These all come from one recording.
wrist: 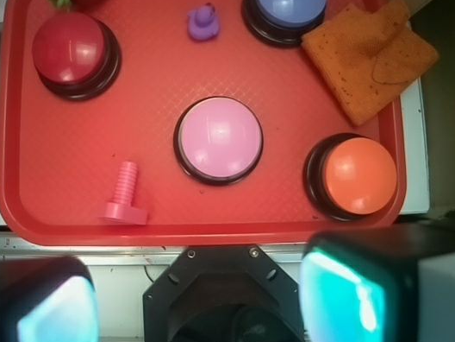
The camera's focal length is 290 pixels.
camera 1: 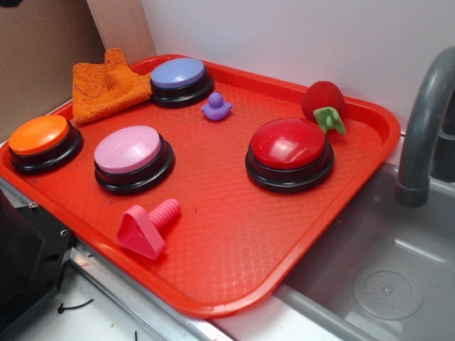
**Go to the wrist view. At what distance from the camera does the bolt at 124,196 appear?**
0.244 m, roughly.

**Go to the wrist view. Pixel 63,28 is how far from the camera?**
The depth is 0.234 m.

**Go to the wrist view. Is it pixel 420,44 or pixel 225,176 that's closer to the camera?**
The closer one is pixel 225,176.

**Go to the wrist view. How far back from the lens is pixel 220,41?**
0.285 m or so.

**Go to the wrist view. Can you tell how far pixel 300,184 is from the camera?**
Around 0.288 m.

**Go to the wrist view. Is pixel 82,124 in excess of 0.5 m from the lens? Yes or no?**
no

